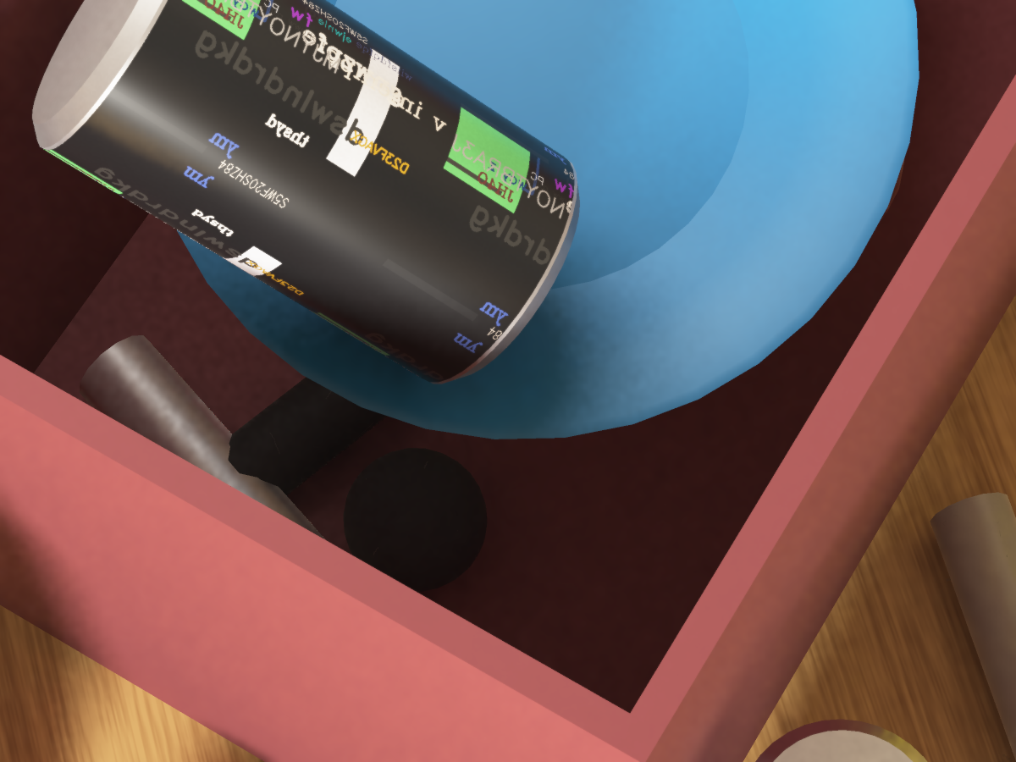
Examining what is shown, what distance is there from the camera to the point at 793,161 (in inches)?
29.00

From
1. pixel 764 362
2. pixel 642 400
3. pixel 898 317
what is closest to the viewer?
pixel 898 317

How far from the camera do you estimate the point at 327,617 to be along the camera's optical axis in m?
0.656

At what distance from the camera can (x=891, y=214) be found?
0.906 metres

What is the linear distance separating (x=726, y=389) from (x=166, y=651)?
0.203 metres

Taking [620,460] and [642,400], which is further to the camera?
[620,460]

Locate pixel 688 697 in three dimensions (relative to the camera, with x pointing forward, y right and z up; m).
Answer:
(0.626, 0.040, -0.070)

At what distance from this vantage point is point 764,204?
736mm

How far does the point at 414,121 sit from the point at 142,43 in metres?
0.069

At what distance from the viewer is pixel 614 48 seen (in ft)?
2.474

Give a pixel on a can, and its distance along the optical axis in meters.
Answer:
(318, 168), 0.658 meters

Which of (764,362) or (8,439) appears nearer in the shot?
(8,439)

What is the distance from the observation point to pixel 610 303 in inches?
28.96

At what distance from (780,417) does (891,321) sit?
0.227m

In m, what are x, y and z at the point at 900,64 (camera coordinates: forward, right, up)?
(0.729, 0.101, 0.081)

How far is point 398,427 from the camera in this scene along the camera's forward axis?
34.60 inches

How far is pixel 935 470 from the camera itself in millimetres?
874

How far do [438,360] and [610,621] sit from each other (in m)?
0.185
